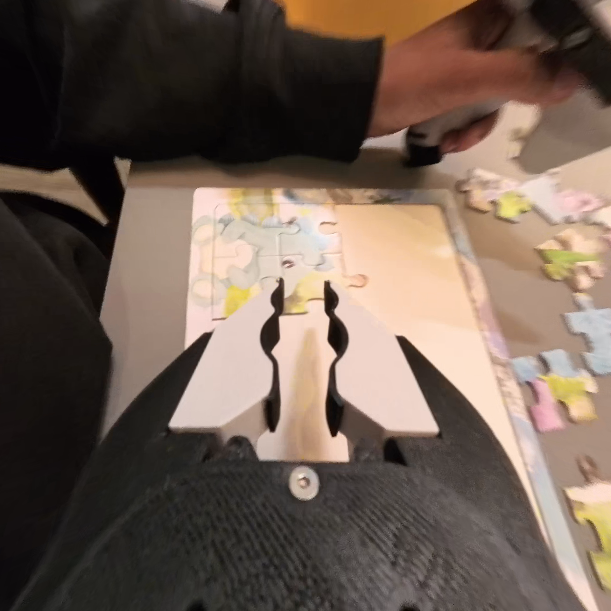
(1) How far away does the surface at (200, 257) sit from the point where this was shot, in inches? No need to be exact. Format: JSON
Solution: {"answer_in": 7}
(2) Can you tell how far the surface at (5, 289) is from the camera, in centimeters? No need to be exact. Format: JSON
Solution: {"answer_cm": 11}
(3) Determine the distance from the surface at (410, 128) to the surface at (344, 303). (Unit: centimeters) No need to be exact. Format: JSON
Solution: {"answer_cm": 18}
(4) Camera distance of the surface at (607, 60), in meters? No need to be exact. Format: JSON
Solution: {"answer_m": 0.11}
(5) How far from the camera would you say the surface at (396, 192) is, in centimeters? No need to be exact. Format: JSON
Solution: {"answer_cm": 22}
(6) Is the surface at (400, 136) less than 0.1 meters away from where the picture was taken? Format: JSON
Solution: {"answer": false}
